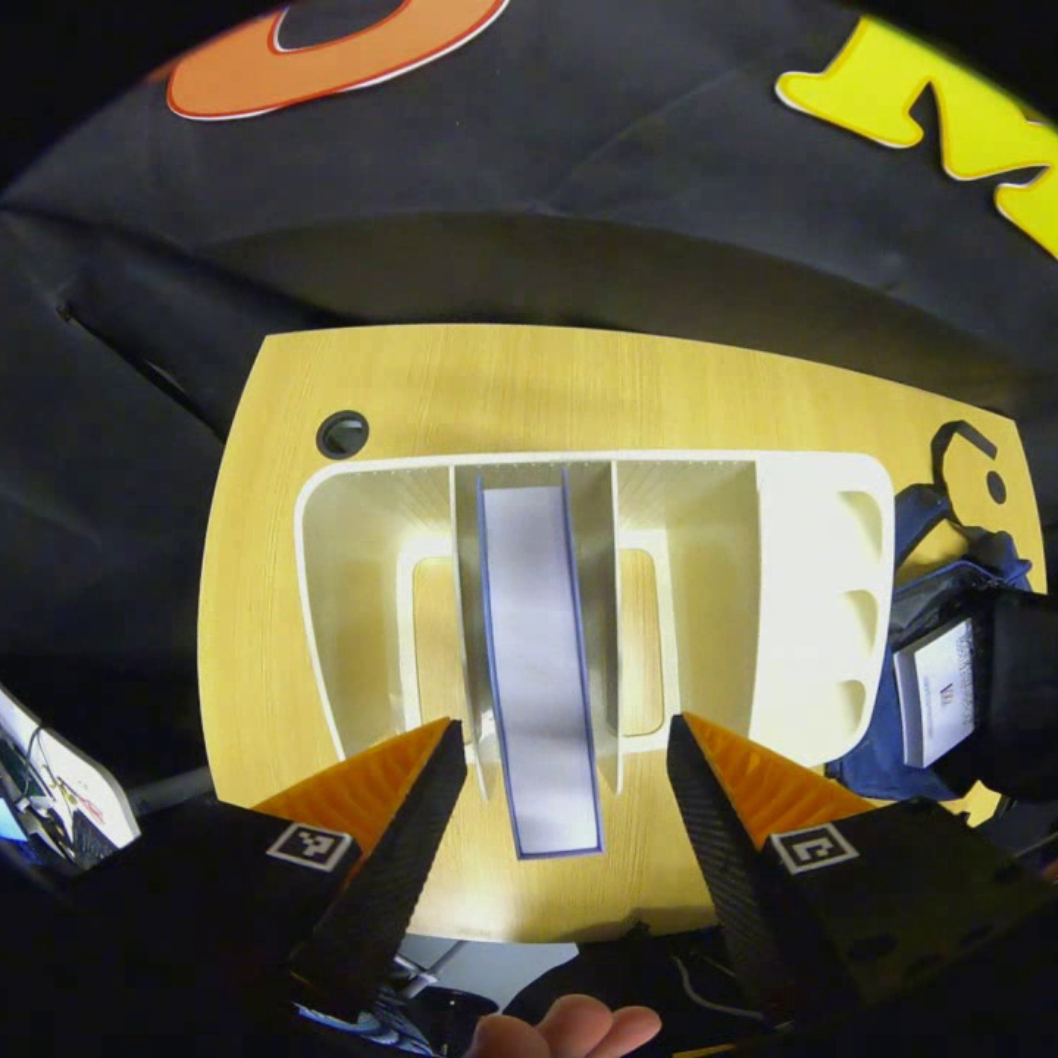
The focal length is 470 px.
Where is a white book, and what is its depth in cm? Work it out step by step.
Pixel: (529, 567)
Opposite edges: (491, 673), (583, 664)
Size in pixels = √((583 − 491)² + (673 − 664)²) = 92 px
True size ≈ 3.1 cm
Distance from the camera = focal length × true size ÷ size in pixels = 470 × 3.1 ÷ 92 = 15.8 cm
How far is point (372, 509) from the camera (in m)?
0.26
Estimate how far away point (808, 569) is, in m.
0.24
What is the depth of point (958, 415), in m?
0.48
